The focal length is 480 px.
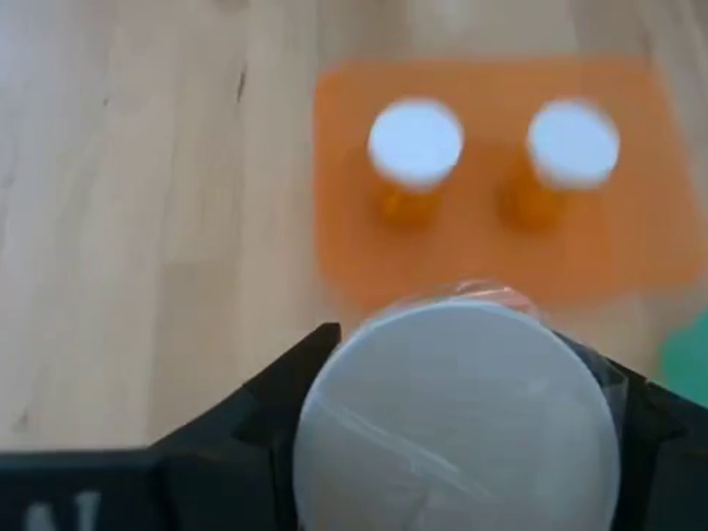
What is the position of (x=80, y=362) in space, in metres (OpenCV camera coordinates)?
(-0.148, 0.052, 0.267)

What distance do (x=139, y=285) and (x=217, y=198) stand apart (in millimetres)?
68

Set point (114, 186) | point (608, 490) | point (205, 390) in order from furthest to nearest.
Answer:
point (114, 186) > point (205, 390) > point (608, 490)

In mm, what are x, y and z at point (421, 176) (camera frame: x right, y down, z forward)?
(32, -42, 220)

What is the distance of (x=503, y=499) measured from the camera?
0.209 ft

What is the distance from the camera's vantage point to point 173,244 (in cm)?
28.7

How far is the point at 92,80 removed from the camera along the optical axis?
32.9 cm

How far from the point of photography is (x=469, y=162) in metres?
0.298

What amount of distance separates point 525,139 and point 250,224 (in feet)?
0.602

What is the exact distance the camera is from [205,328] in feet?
0.871

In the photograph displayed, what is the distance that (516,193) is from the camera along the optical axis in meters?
0.275

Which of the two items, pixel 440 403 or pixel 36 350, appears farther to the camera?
pixel 36 350

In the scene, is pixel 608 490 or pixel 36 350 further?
pixel 36 350

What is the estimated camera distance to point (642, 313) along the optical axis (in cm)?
26.8

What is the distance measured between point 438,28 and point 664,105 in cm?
16.5

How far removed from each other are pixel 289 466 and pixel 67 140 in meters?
0.320

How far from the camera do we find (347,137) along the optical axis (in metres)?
0.308
